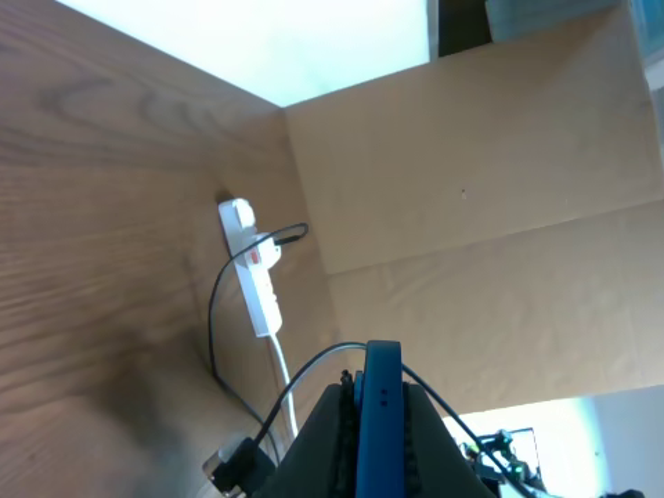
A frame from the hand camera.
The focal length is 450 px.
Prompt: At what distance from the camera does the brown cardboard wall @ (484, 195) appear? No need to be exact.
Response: about 962 millimeters

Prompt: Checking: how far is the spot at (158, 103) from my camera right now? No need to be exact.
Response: about 585 millimeters

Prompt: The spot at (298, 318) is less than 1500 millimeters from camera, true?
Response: yes

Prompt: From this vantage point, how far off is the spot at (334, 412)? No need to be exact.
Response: about 79 millimeters

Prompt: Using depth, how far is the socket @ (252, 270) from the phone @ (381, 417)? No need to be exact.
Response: about 587 millimeters

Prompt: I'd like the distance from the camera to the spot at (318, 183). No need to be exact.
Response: about 1070 millimeters

